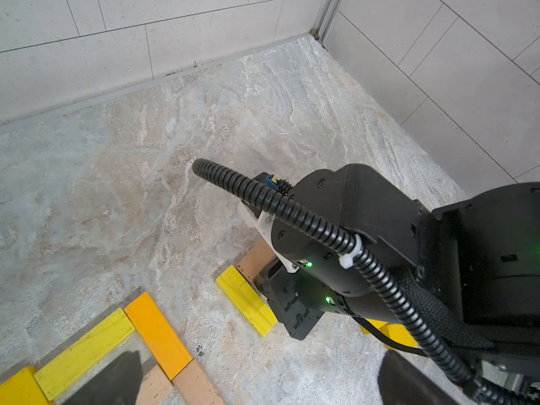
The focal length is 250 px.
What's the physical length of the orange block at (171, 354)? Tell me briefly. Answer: Around 8.8cm long.
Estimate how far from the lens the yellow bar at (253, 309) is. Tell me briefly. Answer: Estimated at 31.6cm.
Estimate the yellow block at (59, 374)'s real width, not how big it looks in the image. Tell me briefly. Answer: Something like 2.9cm.
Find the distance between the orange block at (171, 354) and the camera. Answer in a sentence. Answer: That's 27.1cm.
